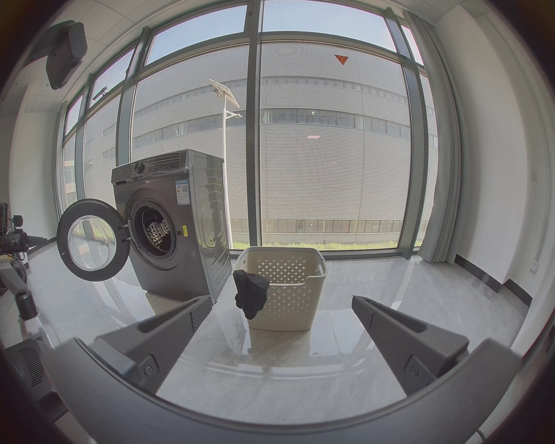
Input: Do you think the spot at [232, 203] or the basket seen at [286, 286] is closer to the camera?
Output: The basket seen at [286, 286] is nearer the lens.
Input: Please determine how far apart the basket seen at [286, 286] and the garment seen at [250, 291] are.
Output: Around 135 millimeters, point to point.
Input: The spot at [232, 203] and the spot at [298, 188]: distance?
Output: Roughly 547 millimeters in a straight line.
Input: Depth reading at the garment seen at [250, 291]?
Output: About 504 millimeters.
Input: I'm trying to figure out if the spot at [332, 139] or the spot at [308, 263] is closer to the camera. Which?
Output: Looks like the spot at [308, 263].
